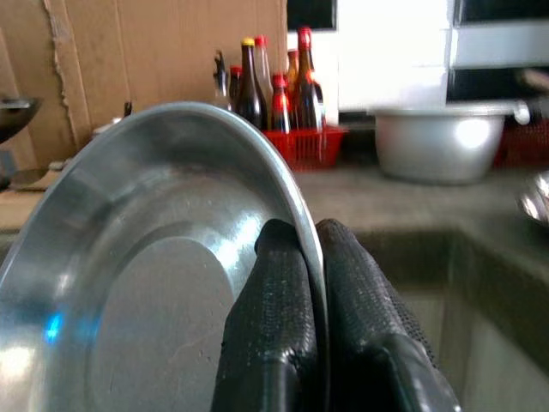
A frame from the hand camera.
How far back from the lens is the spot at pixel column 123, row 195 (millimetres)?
171 millimetres
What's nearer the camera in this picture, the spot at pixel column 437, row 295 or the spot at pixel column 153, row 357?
the spot at pixel column 153, row 357
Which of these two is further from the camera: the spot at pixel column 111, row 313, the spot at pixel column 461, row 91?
the spot at pixel column 461, row 91
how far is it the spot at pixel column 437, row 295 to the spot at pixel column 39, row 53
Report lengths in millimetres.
1034 millimetres
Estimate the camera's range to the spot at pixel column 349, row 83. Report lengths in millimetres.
922 millimetres
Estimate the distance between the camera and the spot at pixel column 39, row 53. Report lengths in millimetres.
879 millimetres
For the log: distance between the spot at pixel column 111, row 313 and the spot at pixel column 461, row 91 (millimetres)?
1026 millimetres
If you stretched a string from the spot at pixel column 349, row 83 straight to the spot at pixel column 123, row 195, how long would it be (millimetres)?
856 millimetres
